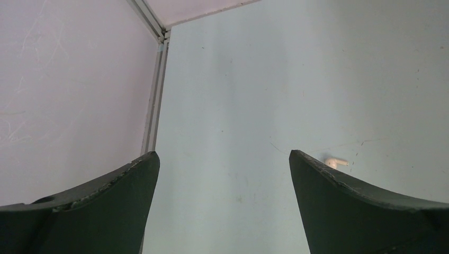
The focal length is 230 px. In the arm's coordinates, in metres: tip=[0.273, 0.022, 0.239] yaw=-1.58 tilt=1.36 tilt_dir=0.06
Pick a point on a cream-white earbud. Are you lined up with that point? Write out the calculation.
Cream-white earbud: at (331, 160)
Where the gripper would land if lowered straight down: (274, 207)
Error right in the picture ≈ 0.092 m
Error up in the picture ≈ 0.061 m
Picture right, in the arm's axes = (cos(yaw), sin(yaw)) = (cos(-1.58), sin(-1.58)) = (-0.009, -1.000)
Picture up, in the arm's axes = (-sin(yaw), cos(yaw)) = (1.000, -0.009)
Move = error right · picture right + error up · picture up = 0.092 · (-0.009, -1.000) + 0.061 · (1.000, -0.009) = (0.060, -0.093) m
New position = tip + move = (0.273, 0.022) + (0.060, -0.093) = (0.333, -0.071) m
Length of the move = √(0.060² + (-0.093)²) = 0.111 m
Lined up (within 0.02 m)? 0.111 ≥ 0.02, so no
